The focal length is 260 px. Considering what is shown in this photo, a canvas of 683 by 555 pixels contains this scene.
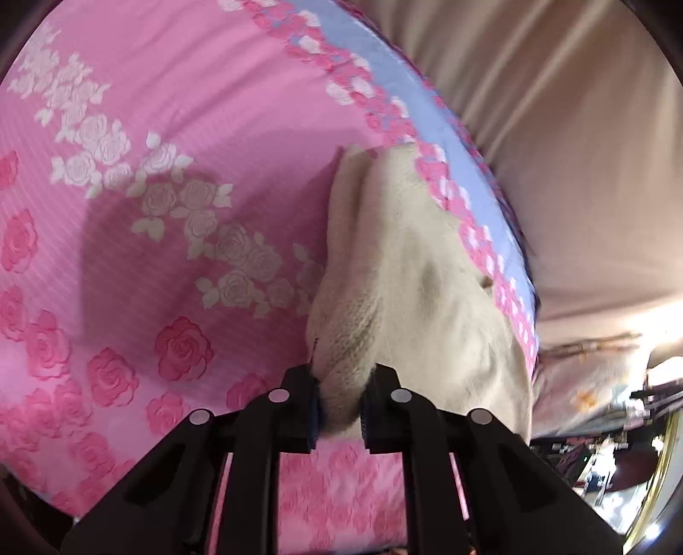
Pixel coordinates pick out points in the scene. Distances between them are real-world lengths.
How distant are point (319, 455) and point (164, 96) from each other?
315 mm

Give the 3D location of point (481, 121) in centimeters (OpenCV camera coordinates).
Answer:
(30.8, -34.1, 43.5)

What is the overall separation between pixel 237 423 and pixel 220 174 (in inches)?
6.23

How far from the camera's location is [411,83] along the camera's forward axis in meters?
0.362

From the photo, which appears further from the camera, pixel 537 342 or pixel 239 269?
pixel 537 342

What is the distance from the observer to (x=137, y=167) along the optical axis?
12.0cm

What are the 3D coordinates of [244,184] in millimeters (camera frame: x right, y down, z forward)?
(-68, -67, 171)

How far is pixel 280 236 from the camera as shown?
188mm

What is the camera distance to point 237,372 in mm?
156

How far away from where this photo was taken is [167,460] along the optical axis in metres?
0.045

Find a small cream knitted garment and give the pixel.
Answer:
[410,290]

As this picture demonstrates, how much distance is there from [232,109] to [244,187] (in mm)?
72

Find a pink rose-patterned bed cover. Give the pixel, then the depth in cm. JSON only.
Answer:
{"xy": [141, 264], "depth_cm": 12.3}

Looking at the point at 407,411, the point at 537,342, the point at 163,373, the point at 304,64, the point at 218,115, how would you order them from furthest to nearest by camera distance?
the point at 537,342 → the point at 304,64 → the point at 218,115 → the point at 163,373 → the point at 407,411

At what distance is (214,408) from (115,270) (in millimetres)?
106

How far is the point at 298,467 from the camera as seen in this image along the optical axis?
172 mm

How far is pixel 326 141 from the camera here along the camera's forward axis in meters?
0.226

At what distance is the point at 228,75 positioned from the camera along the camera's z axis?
161 millimetres

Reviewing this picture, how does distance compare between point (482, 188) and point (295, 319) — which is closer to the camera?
point (295, 319)
